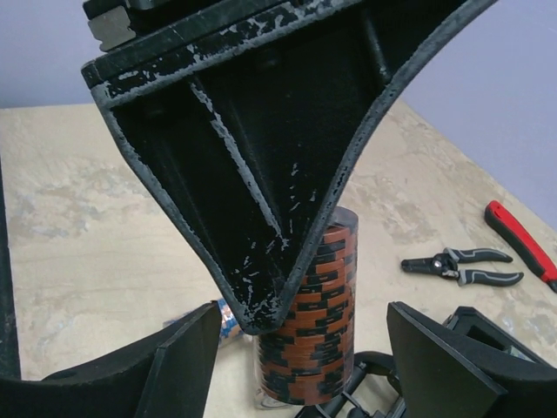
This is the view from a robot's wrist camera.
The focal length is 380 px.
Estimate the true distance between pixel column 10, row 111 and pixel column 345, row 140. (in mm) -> 589 mm.
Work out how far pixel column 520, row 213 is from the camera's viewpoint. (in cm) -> 58.8 cm.
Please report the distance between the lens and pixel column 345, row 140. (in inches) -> 3.7 in.
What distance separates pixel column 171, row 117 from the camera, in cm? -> 9.5 cm.
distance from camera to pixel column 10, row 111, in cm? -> 53.3 cm.
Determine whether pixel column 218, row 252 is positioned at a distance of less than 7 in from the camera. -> Yes.
